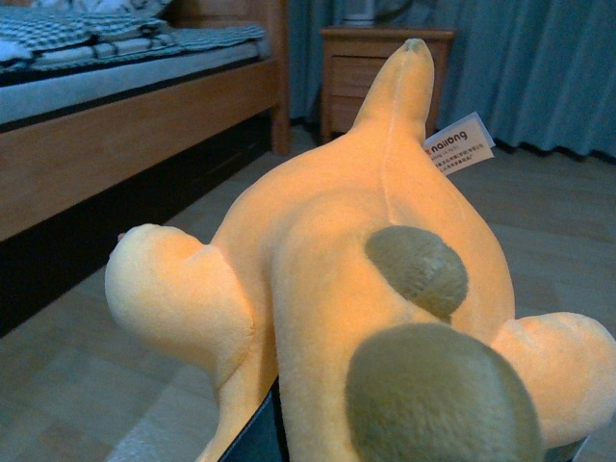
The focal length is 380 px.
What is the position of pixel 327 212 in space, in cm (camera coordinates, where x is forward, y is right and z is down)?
(9.2, 0.5, -0.5)

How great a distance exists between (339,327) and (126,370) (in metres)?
0.792

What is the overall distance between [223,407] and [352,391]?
2.95 inches

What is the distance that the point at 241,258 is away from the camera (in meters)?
0.124

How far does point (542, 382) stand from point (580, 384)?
12mm

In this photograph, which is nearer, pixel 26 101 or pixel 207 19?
pixel 26 101

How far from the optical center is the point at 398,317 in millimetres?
61

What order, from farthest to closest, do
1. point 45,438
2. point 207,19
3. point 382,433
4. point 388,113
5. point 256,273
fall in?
point 207,19 > point 45,438 > point 388,113 > point 256,273 > point 382,433

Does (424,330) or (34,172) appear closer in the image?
(424,330)

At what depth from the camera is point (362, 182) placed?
13.0cm

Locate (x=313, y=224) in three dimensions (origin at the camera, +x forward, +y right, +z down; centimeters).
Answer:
(8.9, 0.1, -0.2)

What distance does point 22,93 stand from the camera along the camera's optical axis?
2.275 feet

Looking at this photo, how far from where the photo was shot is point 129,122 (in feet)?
2.845

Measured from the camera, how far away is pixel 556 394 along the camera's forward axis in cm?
11.4

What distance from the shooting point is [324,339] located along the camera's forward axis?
0.063 m

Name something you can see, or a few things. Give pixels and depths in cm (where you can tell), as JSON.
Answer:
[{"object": "orange-yellow plush animal", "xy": [338, 261], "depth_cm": 7.2}, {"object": "white label", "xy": [459, 145]}]

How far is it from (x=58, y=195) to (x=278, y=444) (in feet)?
2.794

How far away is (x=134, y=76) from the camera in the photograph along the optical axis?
89.0 centimetres
